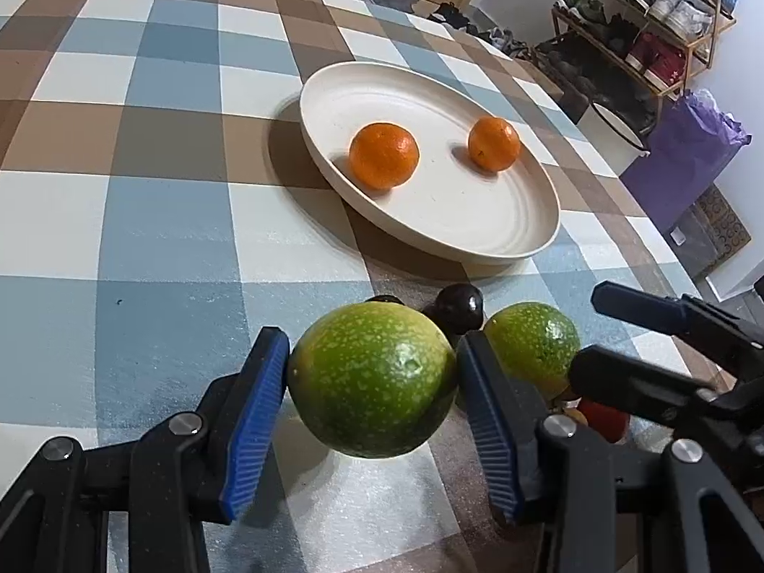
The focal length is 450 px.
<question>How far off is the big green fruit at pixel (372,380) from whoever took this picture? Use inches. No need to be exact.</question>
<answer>The camera is 4 inches from the big green fruit at pixel (372,380).</answer>
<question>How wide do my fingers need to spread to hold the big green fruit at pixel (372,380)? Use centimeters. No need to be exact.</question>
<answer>It's about 4 centimeters across.</answer>
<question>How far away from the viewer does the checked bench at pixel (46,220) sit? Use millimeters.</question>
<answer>Depth: 164 millimeters.</answer>
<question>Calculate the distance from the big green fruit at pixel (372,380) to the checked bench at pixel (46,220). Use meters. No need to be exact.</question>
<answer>Close to 0.17 meters.</answer>
